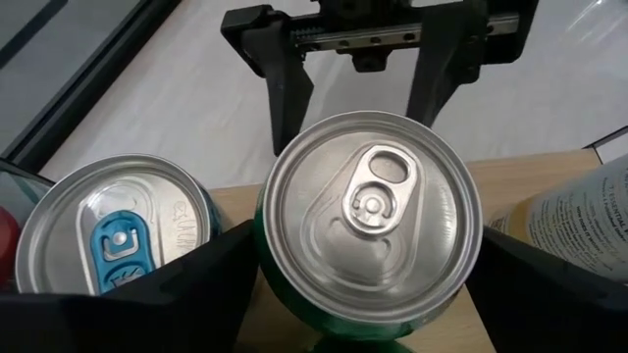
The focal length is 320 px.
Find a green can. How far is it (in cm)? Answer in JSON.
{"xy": [369, 212], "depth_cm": 8.1}
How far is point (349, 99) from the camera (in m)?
0.317
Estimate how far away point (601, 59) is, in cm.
35.0
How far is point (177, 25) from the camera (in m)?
0.340
